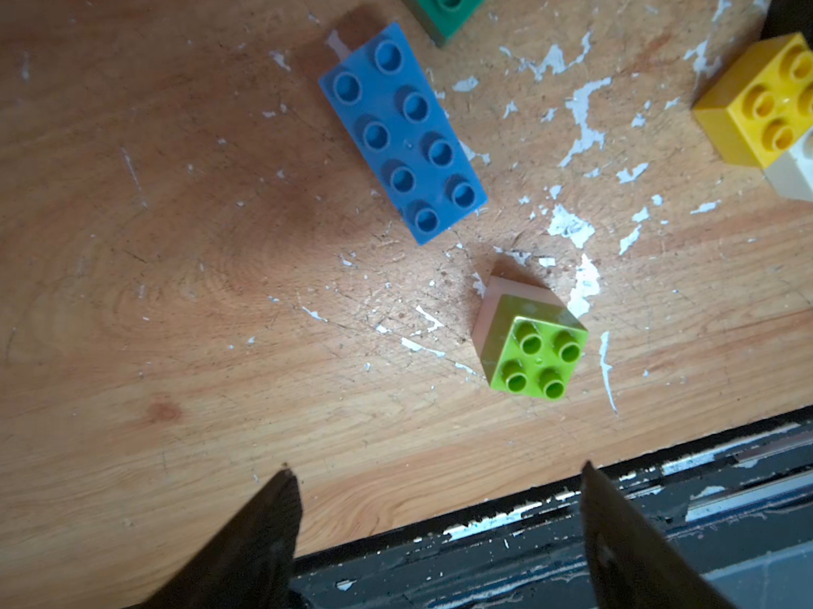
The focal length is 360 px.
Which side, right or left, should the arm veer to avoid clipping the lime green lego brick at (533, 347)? Left
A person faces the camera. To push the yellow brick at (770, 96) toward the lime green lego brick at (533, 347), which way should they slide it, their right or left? Right
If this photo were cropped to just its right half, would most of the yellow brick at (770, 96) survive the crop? Yes
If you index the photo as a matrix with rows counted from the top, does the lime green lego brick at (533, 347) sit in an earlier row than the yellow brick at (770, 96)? No
